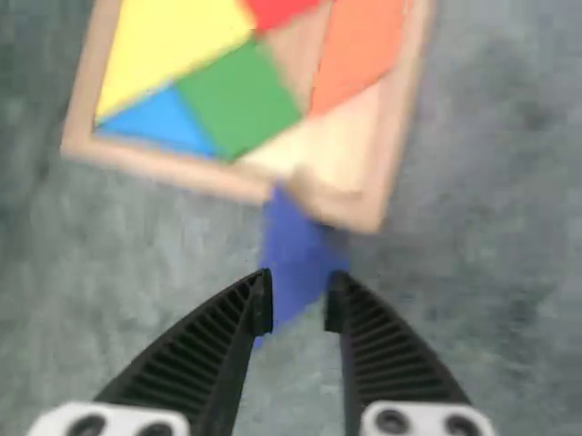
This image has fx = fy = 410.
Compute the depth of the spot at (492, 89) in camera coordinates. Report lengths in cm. About 16.7 cm
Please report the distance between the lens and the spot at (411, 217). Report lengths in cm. About 16.9 cm
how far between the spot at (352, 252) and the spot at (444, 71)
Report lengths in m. About 0.081 m
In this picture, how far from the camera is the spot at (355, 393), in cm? About 8.2 cm
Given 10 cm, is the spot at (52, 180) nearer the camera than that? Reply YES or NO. NO
